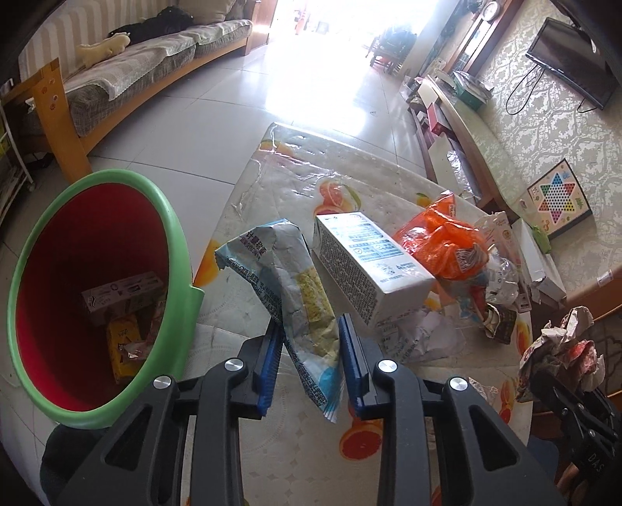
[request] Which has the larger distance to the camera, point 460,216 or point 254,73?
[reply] Point 254,73 sits farther back.
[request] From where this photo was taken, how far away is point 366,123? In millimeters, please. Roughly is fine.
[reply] Around 1291 mm.
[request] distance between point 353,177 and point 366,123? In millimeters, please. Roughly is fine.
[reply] That's roughly 1272 mm.
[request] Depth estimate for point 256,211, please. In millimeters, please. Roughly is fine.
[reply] 240 mm.
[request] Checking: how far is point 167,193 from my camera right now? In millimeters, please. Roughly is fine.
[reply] Maybe 711 mm.
